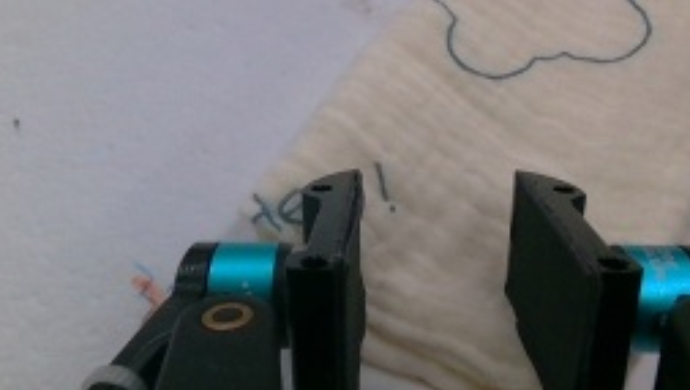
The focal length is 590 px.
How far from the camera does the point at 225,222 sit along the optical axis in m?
0.12

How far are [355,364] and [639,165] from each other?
0.08 metres

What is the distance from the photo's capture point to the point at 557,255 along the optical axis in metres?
0.08

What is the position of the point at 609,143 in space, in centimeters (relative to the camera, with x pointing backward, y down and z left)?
(-12.9, -1.2, -5.9)

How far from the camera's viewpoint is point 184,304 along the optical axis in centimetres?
7.9

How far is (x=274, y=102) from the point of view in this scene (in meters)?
0.14

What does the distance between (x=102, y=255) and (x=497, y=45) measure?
10.2cm

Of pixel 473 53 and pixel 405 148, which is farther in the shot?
pixel 473 53

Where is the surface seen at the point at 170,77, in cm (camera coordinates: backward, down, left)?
(-14.5, -2.8, 4.2)

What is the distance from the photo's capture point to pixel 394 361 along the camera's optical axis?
0.10 meters

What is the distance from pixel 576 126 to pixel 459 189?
0.04 m

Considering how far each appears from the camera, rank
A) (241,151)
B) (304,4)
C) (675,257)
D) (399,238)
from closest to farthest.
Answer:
(675,257) < (399,238) < (241,151) < (304,4)

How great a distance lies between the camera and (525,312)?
0.09 metres

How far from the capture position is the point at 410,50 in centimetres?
14.0

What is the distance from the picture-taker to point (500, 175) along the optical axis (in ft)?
0.40

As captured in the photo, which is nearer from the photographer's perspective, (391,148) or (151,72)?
(391,148)

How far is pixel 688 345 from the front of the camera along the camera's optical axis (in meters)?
0.06

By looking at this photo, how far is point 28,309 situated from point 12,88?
0.06 meters

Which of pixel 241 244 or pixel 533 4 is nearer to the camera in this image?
pixel 241 244

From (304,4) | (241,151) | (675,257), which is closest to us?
(675,257)

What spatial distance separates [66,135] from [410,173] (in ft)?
0.26

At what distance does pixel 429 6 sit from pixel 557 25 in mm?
34

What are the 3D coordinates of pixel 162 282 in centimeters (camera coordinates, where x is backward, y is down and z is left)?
(-12.0, 1.7, 3.6)
